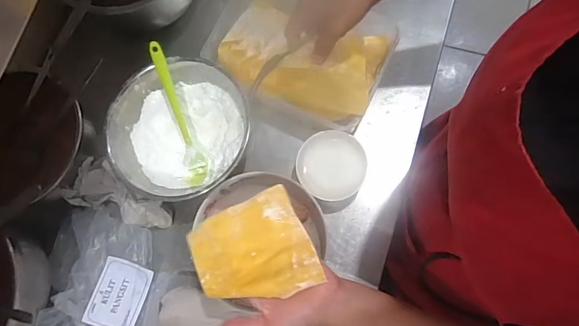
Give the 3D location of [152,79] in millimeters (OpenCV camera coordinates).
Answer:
(-197, -120, 586)

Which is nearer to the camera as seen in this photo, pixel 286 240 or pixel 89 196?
pixel 286 240

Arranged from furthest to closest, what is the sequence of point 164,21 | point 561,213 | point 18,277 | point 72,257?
1. point 164,21
2. point 72,257
3. point 18,277
4. point 561,213

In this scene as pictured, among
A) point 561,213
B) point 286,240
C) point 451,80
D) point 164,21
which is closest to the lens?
point 561,213

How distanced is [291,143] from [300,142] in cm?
1.3

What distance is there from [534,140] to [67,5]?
0.579 metres

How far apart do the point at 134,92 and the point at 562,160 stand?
1.646ft

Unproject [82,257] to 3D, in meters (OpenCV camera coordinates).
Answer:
(-0.277, 0.127, 0.546)

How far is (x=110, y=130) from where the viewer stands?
0.536 m

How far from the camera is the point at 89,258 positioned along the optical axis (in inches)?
21.32

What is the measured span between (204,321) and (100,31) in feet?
1.499

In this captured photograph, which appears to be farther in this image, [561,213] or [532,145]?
[532,145]

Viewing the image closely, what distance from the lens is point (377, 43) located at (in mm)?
566

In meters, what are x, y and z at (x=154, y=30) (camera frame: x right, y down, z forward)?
(-0.217, -0.213, 0.657)

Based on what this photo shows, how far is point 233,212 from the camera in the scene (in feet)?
1.446

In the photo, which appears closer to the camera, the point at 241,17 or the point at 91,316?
the point at 91,316

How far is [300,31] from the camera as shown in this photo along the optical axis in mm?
474

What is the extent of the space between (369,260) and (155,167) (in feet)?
1.037

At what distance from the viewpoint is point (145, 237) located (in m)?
0.558

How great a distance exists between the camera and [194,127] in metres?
0.593

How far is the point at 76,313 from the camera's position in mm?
531

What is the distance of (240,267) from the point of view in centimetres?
41.7

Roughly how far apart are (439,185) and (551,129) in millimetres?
189
